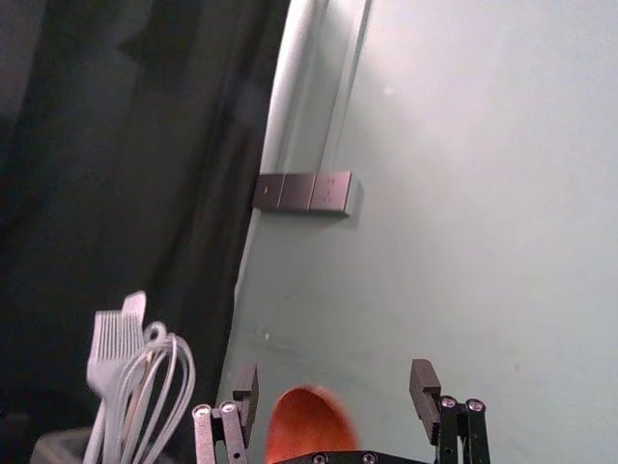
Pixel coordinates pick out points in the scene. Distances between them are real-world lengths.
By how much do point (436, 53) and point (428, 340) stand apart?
58.2cm

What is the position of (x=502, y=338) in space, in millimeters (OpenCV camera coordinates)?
(313, 170, 607)

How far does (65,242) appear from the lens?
0.715 metres

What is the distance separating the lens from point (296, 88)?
3.254 ft

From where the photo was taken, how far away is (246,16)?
0.958m

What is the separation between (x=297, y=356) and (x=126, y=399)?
22.96 inches

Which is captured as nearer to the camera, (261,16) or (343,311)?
(343,311)

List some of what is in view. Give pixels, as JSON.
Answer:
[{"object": "spoon bowl", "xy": [306, 425]}]

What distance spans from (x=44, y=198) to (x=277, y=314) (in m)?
0.508

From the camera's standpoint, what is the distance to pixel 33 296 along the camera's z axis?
2.264 ft

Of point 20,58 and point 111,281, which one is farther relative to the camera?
point 111,281

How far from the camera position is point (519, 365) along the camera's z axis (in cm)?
58.7

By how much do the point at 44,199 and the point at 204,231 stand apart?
310mm

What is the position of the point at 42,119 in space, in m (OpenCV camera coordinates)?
(-0.468, -0.200, 0.662)

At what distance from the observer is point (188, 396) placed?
24.7 centimetres

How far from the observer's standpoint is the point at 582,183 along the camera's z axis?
0.598 metres

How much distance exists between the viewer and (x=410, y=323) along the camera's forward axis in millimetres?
692

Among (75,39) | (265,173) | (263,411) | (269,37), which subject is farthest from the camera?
(269,37)
